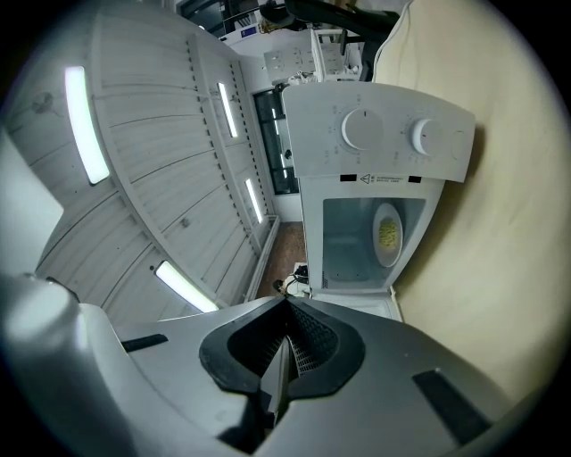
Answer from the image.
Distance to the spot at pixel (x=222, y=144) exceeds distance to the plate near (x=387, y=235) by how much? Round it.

About 2.08 meters

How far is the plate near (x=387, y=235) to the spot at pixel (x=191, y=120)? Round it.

About 3.06 meters

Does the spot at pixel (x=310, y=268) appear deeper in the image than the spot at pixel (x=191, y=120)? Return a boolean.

False

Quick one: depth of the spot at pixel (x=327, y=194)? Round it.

About 0.19 meters

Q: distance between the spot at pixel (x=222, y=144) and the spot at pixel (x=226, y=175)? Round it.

About 0.67 meters

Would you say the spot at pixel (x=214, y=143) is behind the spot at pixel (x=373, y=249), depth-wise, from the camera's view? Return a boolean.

True

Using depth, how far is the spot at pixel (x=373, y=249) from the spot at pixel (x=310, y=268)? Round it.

About 0.25 meters

